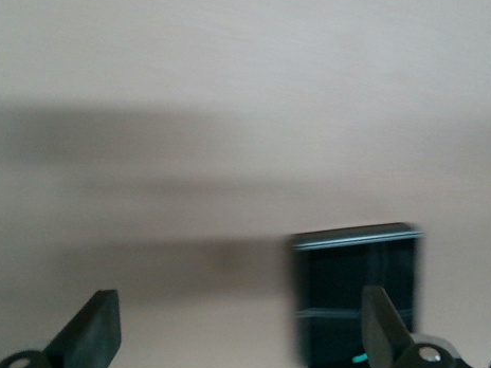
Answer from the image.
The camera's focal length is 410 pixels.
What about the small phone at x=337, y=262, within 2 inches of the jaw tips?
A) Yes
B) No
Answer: B
